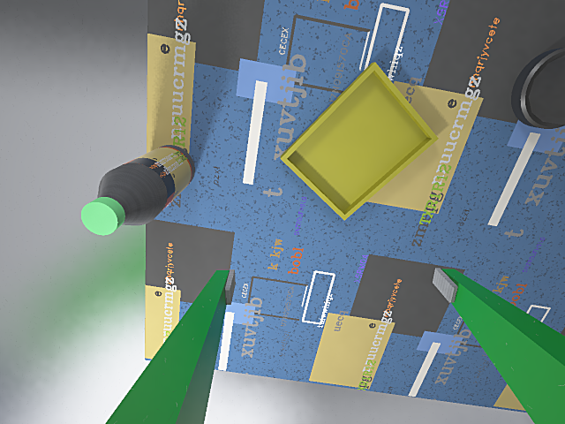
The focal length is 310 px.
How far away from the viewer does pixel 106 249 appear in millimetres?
1362

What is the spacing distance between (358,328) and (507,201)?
29.4 centimetres

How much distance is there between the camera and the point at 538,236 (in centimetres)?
45.3

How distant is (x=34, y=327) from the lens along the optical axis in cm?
153.1

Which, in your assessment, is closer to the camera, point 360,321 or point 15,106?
point 360,321

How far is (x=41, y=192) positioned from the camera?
49.82 inches

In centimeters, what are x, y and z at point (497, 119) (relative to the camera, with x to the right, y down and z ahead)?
(27.3, -11.7, 39.3)

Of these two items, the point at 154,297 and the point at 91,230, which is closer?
the point at 91,230

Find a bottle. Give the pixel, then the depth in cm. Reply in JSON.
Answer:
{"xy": [139, 190], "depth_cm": 28.7}

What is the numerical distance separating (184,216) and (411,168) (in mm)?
324

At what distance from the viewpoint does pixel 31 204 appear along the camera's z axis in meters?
1.286

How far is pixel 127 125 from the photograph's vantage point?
1.162m

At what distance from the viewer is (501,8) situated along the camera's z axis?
0.348 m

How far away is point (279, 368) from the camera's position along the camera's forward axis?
0.558 m

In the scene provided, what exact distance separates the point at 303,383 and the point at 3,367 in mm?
1587

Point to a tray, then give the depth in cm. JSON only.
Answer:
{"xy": [359, 142], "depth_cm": 40.3}

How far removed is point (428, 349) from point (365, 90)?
1.457 ft

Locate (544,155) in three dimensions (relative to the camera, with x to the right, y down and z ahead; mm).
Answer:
(346, -74, 409)
